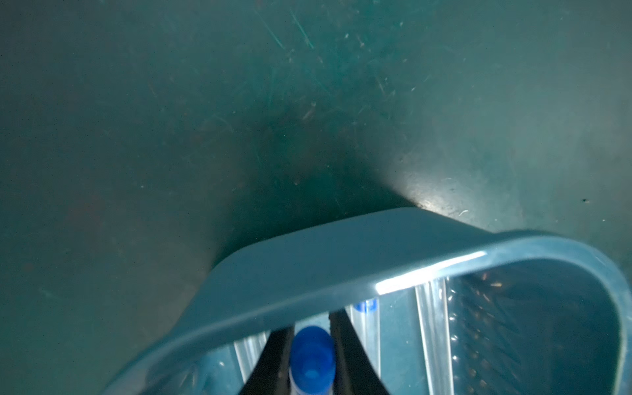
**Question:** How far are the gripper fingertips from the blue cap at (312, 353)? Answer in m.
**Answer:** About 0.022 metres

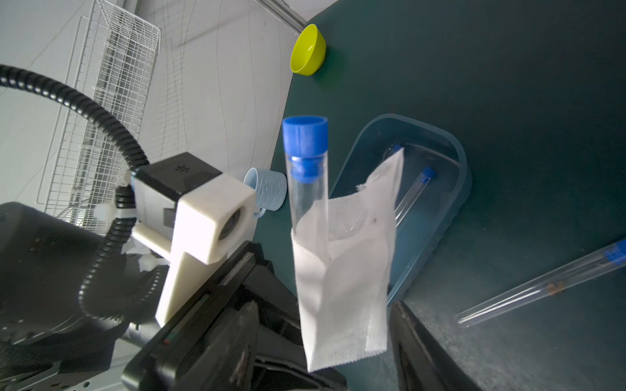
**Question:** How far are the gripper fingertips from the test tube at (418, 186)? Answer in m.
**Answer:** About 0.264 metres

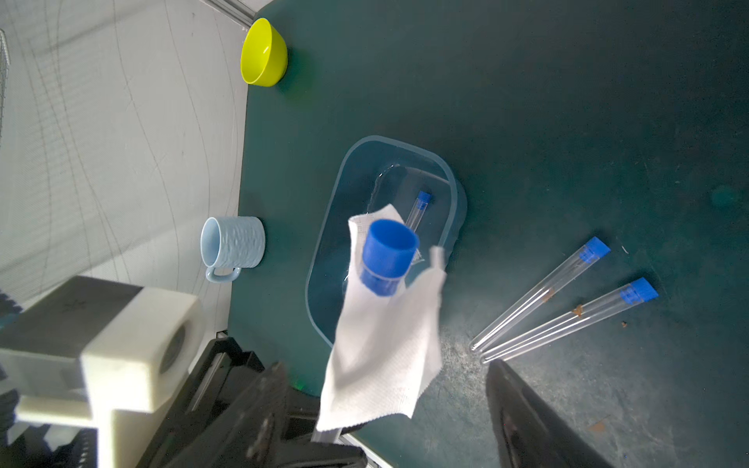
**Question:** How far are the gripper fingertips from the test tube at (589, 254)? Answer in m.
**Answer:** About 0.229 metres

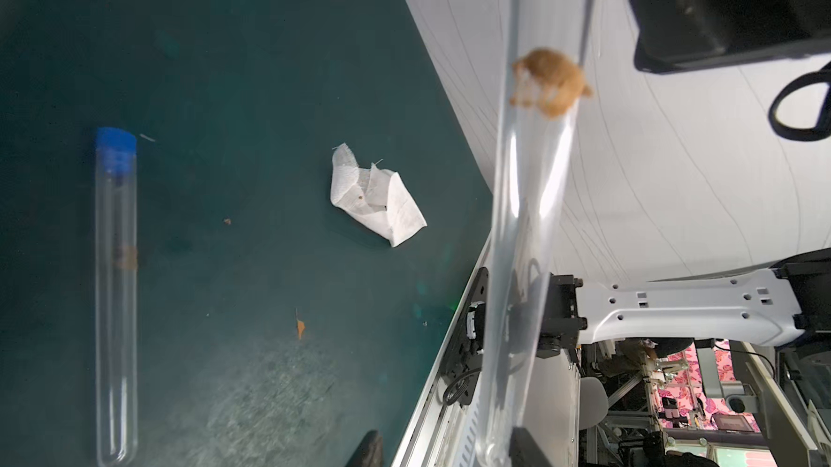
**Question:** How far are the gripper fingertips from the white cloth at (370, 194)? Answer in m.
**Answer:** About 0.244 metres

